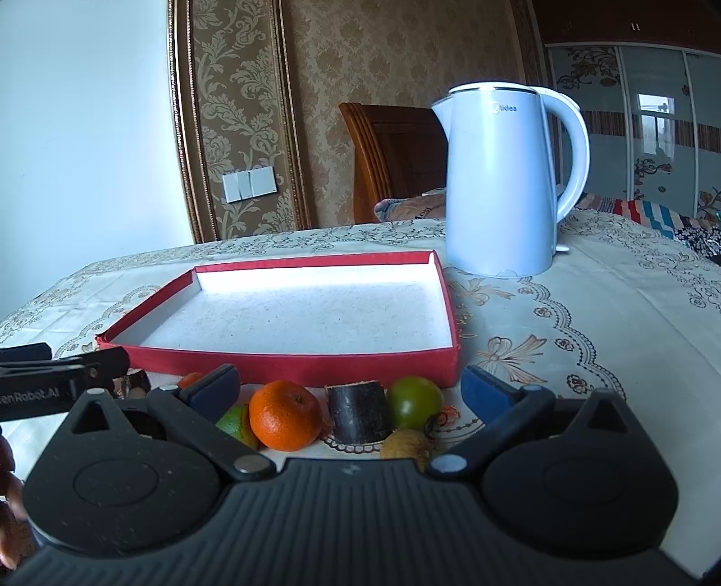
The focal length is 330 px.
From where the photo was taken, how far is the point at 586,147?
1.073 ft

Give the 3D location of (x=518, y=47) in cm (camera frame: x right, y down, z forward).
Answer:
(137.4, -193.4, 196.7)

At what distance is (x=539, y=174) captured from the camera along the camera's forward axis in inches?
13.31

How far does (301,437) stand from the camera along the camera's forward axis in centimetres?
17.1

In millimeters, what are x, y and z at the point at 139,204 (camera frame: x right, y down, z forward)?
(-651, -249, 871)

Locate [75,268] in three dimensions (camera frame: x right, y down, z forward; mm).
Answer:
(-901, -53, 834)

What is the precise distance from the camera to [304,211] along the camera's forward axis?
46.32 inches

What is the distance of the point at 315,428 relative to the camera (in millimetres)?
178

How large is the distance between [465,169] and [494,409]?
1.120 feet

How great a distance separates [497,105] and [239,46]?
3.166ft

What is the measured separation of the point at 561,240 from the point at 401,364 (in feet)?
1.39

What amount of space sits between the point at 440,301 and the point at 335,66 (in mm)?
1231

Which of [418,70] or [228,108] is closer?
[228,108]

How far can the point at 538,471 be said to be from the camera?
0.05m

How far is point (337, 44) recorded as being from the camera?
44.37 inches

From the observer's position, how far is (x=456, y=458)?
57 millimetres

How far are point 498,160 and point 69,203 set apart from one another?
1147mm

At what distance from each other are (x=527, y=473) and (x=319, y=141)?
1298mm

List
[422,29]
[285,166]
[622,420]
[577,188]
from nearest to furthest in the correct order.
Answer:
[622,420], [577,188], [285,166], [422,29]

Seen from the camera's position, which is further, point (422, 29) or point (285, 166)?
point (422, 29)

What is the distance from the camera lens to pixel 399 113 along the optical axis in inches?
52.74

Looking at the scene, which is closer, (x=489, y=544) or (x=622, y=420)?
(x=489, y=544)

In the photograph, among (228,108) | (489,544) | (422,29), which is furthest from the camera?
(422,29)
